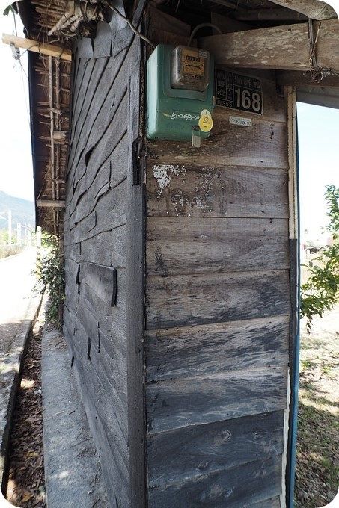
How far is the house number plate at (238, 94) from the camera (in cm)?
152.5
